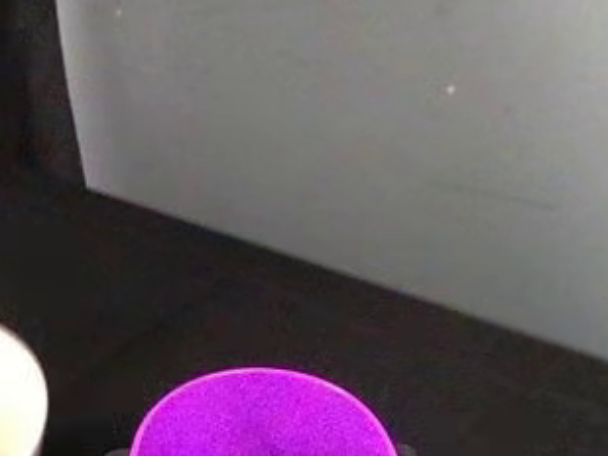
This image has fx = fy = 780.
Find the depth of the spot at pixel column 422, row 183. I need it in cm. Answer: 76.9cm.
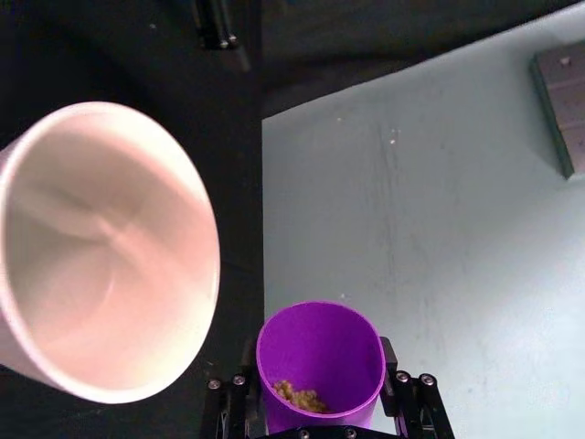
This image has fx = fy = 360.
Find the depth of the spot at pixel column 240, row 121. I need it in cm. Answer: 47.5cm.
